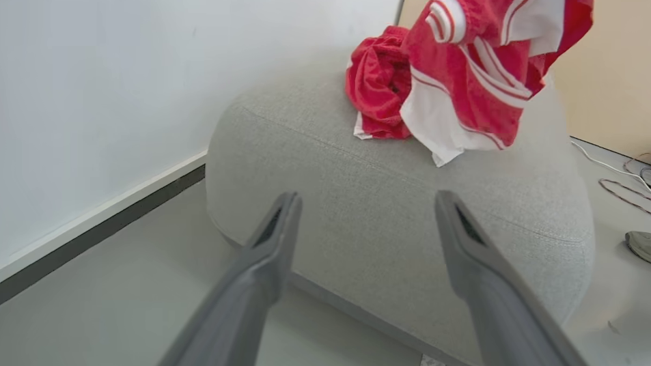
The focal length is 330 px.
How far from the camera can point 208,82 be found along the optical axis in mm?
730

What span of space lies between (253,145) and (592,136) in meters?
1.670

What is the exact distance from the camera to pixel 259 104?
483mm

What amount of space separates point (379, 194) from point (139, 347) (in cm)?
42.6

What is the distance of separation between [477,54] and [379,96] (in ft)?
0.486

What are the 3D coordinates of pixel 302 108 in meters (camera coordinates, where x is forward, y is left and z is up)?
(0.469, 0.032, 0.105)

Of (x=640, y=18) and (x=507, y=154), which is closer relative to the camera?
(x=507, y=154)

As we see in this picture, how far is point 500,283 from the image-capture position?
0.225ft

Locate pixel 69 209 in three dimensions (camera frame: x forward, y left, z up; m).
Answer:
(0.579, 0.423, -0.045)

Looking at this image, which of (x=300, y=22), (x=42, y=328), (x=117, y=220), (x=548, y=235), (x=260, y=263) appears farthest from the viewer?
(x=300, y=22)

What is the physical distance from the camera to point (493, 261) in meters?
0.074

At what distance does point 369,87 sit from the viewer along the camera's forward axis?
428 mm

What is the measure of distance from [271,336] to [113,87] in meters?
0.478

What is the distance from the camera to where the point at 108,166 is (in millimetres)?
610

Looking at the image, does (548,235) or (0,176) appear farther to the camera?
(0,176)

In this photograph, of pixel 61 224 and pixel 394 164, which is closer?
pixel 394 164

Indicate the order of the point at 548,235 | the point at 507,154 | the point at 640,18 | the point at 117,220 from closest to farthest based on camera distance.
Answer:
the point at 548,235 → the point at 507,154 → the point at 117,220 → the point at 640,18

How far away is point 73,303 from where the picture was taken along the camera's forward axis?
0.553 meters

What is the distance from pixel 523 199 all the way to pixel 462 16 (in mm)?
233

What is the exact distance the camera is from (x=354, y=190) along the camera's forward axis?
1.372 feet

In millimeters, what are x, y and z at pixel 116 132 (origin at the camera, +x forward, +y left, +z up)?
(594, 356, 86)

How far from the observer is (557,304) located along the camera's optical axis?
364mm

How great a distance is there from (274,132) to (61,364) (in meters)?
0.438
